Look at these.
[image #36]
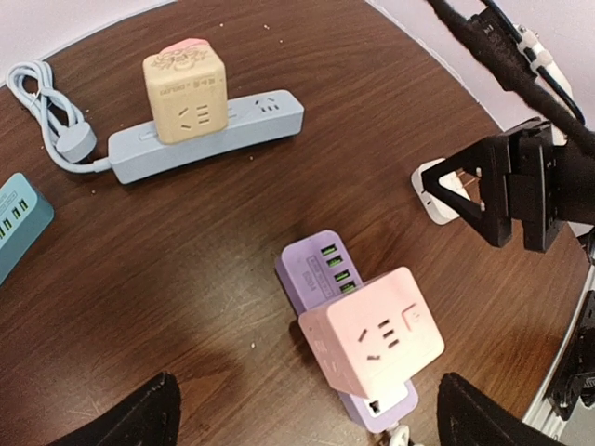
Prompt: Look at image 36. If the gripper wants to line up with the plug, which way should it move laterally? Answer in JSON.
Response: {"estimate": "left"}

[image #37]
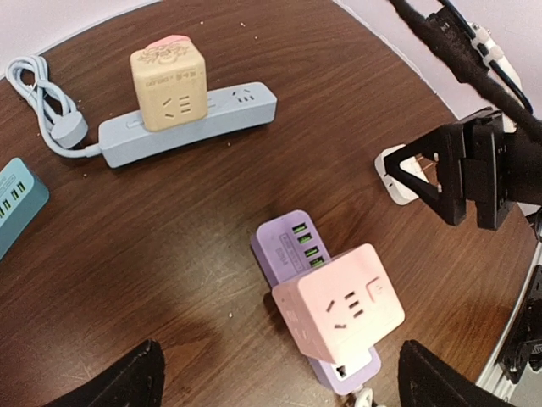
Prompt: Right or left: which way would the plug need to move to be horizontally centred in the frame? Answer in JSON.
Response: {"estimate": "right"}

